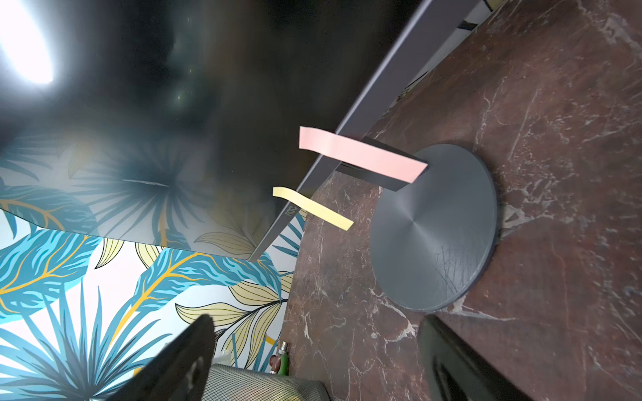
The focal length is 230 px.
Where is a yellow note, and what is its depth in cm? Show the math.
Pixel: (284, 192)
Edges: (273, 188), (350, 225)
Span in the image = √((350 - 273)² + (225 - 188)²) = 85 px
True span ≈ 7.5 cm
Distance from the camera = focal length · true span / span in the image = 230 · 7.5 / 85 = 20.3 cm
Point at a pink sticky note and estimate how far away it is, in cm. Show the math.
Pixel: (328, 144)
Edges: (299, 135), (420, 173)
Span in the image = √((420 - 299)² + (173 - 135)²) = 127 px
True span ≈ 7.7 cm
Distance from the camera = focal length · true span / span in the image = 230 · 7.7 / 127 = 13.9 cm
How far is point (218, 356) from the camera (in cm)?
71.7
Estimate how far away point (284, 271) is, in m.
0.842
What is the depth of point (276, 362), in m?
0.624
